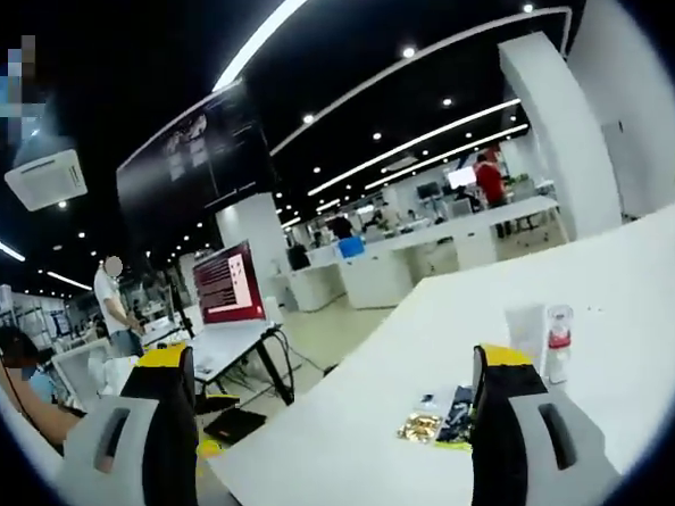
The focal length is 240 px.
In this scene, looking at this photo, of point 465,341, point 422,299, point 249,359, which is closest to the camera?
point 465,341

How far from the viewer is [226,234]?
4798 mm

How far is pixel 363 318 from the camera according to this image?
116.21 inches

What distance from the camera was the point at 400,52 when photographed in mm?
1892

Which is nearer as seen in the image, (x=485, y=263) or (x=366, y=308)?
(x=485, y=263)

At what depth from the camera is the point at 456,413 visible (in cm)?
31.1

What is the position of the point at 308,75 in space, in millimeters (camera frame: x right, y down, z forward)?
(-309, -1938, 2100)

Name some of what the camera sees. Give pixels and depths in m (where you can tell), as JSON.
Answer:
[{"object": "red-capped bottle", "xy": [556, 340]}, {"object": "paler bottle", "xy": [525, 329], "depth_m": 0.429}]

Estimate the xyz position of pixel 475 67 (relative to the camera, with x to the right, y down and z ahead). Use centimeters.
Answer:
(213.5, -279.0, 237.7)

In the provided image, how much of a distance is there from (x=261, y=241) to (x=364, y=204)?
2.349 metres

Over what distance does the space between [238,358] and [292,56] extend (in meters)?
2.517

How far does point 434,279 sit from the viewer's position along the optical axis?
3.611ft

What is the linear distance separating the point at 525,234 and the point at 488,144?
114.93 inches

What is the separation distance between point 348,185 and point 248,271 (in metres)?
4.855

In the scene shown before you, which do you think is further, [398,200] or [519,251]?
[398,200]

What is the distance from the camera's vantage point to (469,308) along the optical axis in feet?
2.206

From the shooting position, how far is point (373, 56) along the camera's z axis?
1.941m

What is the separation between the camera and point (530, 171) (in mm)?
4149
